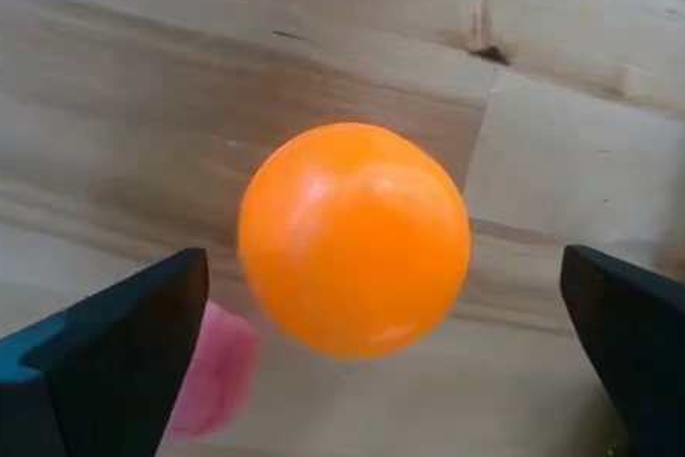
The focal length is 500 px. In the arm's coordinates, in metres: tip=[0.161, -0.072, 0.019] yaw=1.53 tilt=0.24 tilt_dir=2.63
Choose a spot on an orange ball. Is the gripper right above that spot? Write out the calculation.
Orange ball: at (353, 213)
Going straight down, the gripper lands at: (391, 269)
Offset right in the image ≈ -0.010 m
Offset up in the image ≈ 0.015 m
Image right, in the arm's axes = (cos(yaw), sin(yaw)) = (cos(1.53), sin(1.53)) = (0.041, 0.999)
Image up, in the arm's axes = (-sin(yaw), cos(yaw)) = (-0.999, 0.041)
Move = offset right × image right + offset up × image up = -0.010 × (0.041, 0.999) + 0.015 × (-0.999, 0.041) = (-0.015, -0.009) m
New position = tip + move = (0.161, -0.072) + (-0.015, -0.009) = (0.146, -0.081) m
Distance to move = √((-0.015)² + (-0.009)²) = 0.017 m
Lined up (within 0.02 m)? 0.017 < 0.02, so yes
